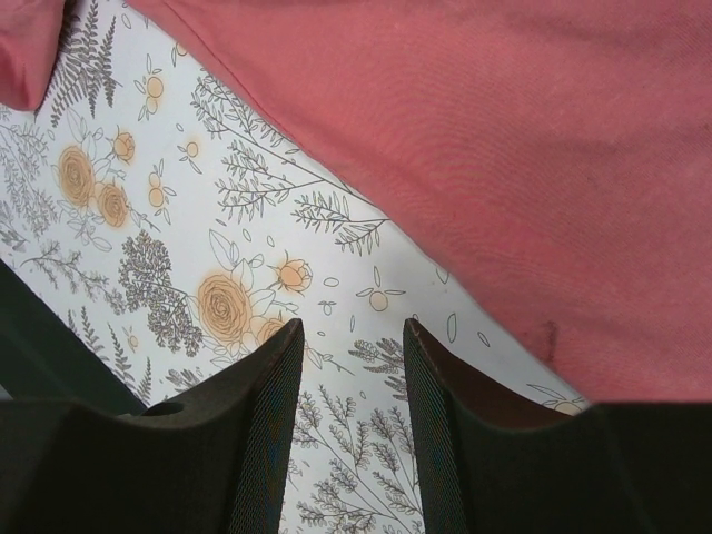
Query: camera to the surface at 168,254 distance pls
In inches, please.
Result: 10.2
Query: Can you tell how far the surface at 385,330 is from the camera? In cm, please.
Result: 19.9
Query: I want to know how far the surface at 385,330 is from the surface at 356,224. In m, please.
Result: 0.050
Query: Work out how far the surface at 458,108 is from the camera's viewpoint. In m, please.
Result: 0.165
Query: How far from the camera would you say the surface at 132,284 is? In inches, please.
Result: 11.0
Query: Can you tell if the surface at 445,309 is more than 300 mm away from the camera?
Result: No
